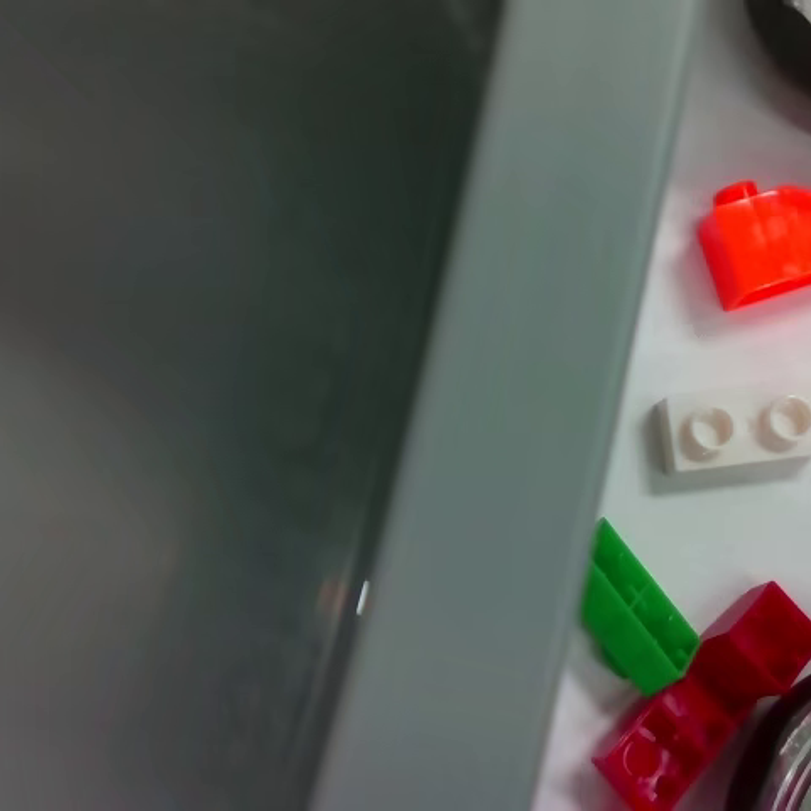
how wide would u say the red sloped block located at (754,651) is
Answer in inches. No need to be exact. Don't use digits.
one inch
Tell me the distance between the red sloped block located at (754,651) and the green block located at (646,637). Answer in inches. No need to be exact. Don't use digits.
one inch
